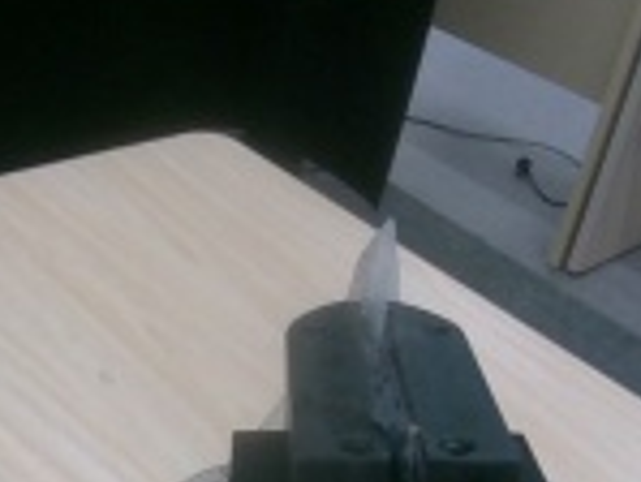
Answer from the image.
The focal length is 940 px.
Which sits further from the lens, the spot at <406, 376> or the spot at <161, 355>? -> Ranking the spot at <161, 355> and the spot at <406, 376> by depth, the farther comes out as the spot at <161, 355>.
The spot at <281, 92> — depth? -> The distance between the camera and the spot at <281, 92> comes out to 1.17 meters.
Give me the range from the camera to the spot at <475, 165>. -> From where the picture was taken, the spot at <475, 165> is about 2.09 meters away.
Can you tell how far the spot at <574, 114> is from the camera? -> The depth of the spot at <574, 114> is 2.30 meters.
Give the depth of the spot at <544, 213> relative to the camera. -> Relative to the camera, the spot at <544, 213> sits at a depth of 1.94 meters.
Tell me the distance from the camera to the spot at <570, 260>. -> From where the picture was taken, the spot at <570, 260> is about 1.73 meters away.
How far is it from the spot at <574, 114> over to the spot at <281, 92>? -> The distance of the spot at <574, 114> from the spot at <281, 92> is about 1.31 meters.
